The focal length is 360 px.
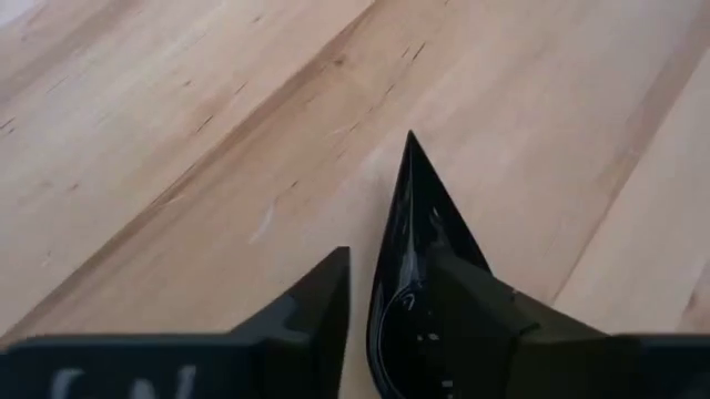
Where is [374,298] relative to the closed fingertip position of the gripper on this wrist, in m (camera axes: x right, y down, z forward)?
(-0.005, 0.012, 0.009)

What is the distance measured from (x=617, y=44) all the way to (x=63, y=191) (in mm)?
252

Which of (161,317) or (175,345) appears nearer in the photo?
(175,345)

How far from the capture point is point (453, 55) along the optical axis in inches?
6.43

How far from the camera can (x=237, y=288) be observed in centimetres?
12.7

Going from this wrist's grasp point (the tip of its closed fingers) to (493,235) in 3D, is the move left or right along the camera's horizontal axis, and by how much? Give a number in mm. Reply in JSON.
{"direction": "right", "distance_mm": 44}

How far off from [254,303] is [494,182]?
0.106 meters

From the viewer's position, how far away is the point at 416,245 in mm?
117

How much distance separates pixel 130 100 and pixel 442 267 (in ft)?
0.436

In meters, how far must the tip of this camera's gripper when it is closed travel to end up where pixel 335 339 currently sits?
0.035

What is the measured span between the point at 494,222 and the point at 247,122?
10.7 cm

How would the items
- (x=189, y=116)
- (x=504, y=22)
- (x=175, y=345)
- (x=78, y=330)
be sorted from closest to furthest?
(x=175, y=345) → (x=78, y=330) → (x=189, y=116) → (x=504, y=22)

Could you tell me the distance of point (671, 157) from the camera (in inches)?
6.50

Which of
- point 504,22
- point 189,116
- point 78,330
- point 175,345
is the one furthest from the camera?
point 504,22

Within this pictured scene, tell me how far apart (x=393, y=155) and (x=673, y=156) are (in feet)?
0.439

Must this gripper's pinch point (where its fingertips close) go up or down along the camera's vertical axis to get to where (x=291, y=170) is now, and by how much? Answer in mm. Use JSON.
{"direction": "up", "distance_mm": 32}

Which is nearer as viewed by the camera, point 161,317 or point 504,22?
point 161,317

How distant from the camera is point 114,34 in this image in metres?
0.145

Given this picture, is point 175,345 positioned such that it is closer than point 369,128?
Yes

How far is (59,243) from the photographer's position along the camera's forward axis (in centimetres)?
12.3

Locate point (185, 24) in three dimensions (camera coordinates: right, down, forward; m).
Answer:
(-0.073, -0.075, 0.150)

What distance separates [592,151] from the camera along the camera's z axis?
16.0 centimetres

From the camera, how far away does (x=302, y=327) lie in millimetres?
61

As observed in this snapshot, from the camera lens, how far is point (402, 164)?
4.84 inches

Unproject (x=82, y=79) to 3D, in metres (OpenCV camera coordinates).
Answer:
(-0.107, -0.048, 0.138)

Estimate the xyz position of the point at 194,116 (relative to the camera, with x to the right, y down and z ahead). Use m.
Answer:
(-0.064, -0.034, 0.141)

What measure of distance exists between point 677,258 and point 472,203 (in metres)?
0.094
